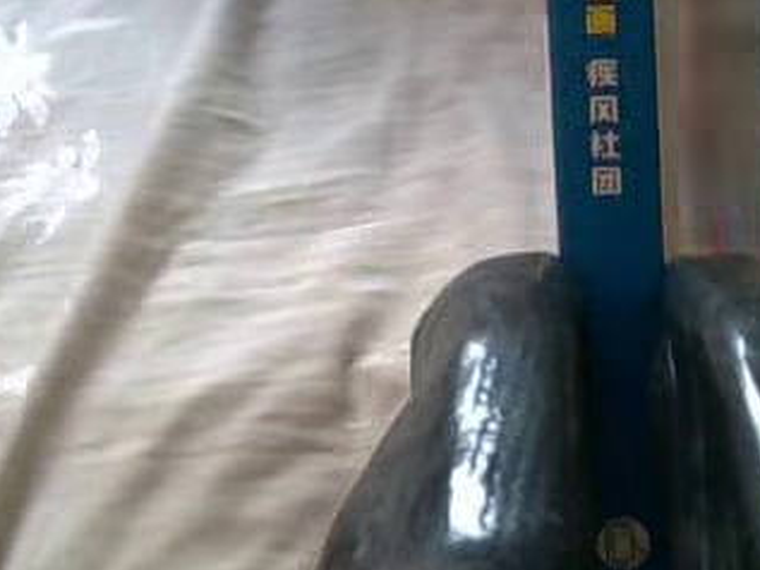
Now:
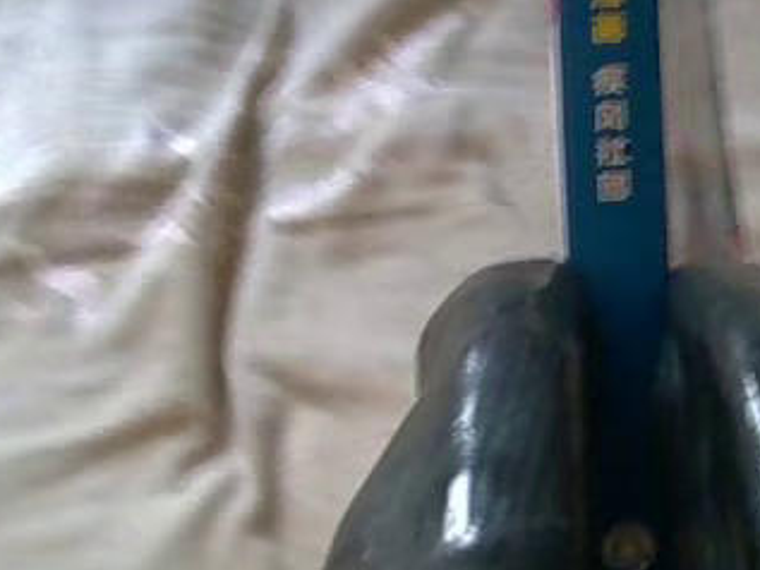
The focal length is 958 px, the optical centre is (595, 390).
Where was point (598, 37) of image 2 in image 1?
moved
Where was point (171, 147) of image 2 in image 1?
hidden
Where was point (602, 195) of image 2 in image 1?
moved
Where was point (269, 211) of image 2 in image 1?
hidden
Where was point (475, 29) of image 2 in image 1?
out of view
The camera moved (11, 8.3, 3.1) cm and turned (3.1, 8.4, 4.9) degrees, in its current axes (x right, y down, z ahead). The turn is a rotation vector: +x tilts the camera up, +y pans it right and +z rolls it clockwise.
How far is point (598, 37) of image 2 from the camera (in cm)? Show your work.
Same point in image 1: it moved, so can't triangulate
Estimated depth ≈ 8.5 cm
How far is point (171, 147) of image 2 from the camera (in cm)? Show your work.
Same point in image 1: hidden, so can't triangulate
Estimated depth ≈ 37.0 cm
